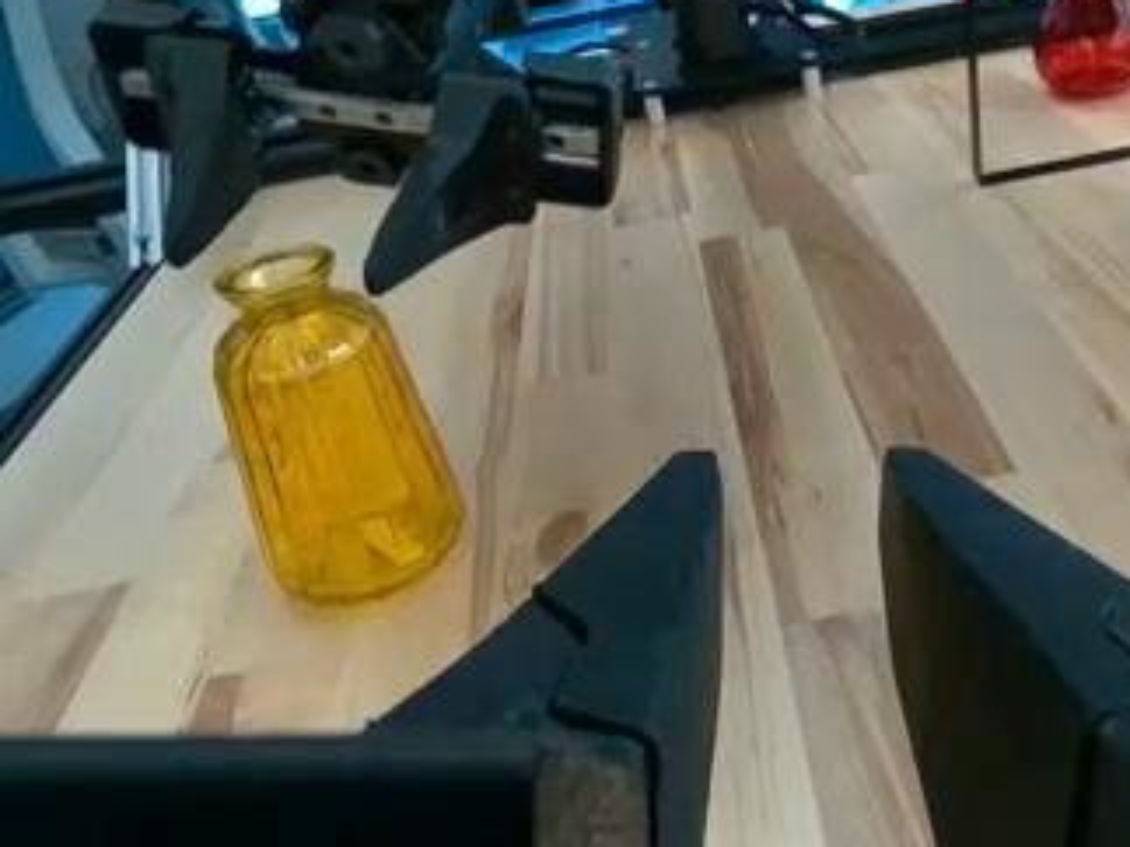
Q1. In a horizontally flipped, selfie-style version of this photo, is the yellow vase at (341,456) on the right or left?
A1. right

Q2. Is the red vase at (1096,33) lost if only the left half of the frame is kept?
A2. yes

Q3. Pulling the yellow vase at (341,456) toward the side edge of the photo it's closest to: left or right?
A3. left

Q4. If a photographer sorted just the yellow vase at (341,456) and the red vase at (1096,33) into near and far layers, would the red vase at (1096,33) go in the background or the foreground?
A4. the background

Q5. If I tell someone to run a cable straight from the camera to one object, which needs more cable, the yellow vase at (341,456) or the red vase at (1096,33)?
A5. the red vase

